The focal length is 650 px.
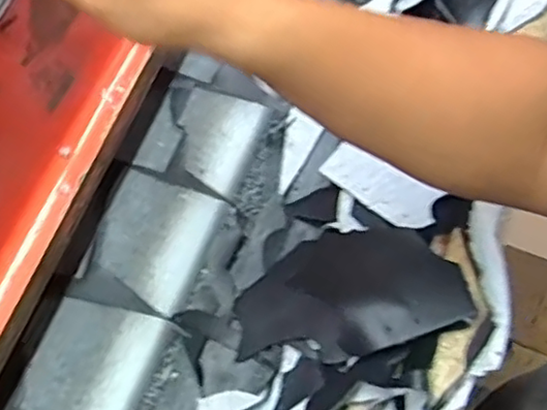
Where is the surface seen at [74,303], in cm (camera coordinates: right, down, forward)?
(-15.4, 7.7, 51.5)

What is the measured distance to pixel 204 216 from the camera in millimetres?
539

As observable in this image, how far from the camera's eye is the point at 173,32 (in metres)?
0.336

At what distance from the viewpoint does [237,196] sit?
0.587m

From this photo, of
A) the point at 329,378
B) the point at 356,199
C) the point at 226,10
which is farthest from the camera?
the point at 356,199

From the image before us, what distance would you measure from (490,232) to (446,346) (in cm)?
9.0

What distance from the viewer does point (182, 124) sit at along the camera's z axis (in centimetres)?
58.2

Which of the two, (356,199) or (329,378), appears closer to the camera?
(329,378)

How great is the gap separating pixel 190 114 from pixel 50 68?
0.503 ft

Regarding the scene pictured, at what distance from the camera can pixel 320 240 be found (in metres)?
0.535

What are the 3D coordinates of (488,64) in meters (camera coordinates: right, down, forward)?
(0.118, -0.077, 0.354)

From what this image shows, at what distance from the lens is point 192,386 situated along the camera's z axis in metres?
0.511

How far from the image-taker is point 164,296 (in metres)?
0.511

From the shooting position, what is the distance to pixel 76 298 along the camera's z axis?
516mm

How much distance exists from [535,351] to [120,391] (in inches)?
42.52

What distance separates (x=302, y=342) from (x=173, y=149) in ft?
0.653

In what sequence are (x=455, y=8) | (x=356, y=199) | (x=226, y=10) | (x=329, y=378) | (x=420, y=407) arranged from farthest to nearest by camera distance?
(x=455, y=8) > (x=356, y=199) > (x=329, y=378) > (x=420, y=407) > (x=226, y=10)

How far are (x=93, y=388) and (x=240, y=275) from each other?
0.474 feet

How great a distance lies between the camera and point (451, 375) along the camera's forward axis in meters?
0.450

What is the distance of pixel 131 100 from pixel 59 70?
0.074m

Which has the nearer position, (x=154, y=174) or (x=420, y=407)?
(x=420, y=407)

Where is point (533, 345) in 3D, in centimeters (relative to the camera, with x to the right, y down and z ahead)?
(54.4, 29.5, 132.9)
